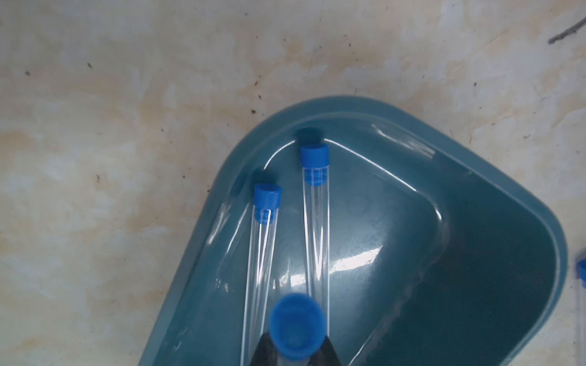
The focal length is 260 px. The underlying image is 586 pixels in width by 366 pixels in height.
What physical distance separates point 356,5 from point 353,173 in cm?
8.1

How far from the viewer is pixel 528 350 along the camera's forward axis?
8.66 inches

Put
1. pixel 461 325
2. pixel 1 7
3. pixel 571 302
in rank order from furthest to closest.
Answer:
pixel 571 302, pixel 461 325, pixel 1 7

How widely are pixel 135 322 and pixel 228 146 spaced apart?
130 mm

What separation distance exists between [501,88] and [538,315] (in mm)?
114

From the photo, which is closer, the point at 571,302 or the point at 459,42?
the point at 459,42

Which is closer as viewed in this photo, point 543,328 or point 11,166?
point 11,166

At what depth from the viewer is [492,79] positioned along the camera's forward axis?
153mm

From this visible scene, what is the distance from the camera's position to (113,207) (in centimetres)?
14.4

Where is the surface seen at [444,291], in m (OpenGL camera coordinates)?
(0.096, -0.065, -0.162)

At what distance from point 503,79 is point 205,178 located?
0.18 metres

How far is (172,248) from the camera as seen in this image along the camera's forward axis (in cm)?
15.5

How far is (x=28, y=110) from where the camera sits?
126mm

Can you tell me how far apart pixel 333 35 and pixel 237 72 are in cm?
5.3

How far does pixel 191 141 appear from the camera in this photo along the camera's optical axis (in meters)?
0.14

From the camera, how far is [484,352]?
132 mm

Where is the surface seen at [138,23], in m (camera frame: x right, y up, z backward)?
(-0.074, 0.071, -0.123)

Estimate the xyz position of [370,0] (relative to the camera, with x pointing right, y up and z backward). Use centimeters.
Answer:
(3.9, 8.5, -13.4)

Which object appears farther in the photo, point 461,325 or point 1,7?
point 461,325

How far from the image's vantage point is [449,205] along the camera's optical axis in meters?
0.16

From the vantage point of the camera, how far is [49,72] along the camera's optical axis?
0.404ft

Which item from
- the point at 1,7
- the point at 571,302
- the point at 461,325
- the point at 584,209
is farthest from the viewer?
the point at 571,302

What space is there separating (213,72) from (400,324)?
0.19 meters
